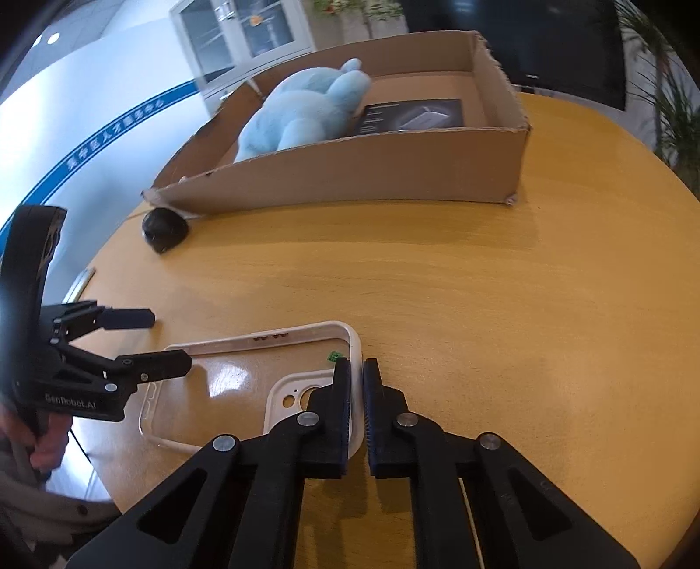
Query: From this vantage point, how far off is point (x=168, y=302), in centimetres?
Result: 21.7 cm
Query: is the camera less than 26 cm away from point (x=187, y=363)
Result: yes
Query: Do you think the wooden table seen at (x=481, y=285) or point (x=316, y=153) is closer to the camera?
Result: the wooden table seen at (x=481, y=285)
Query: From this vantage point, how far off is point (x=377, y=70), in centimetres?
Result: 35.0 cm
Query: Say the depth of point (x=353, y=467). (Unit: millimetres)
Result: 104 mm
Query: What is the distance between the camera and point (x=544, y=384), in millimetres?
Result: 101 mm
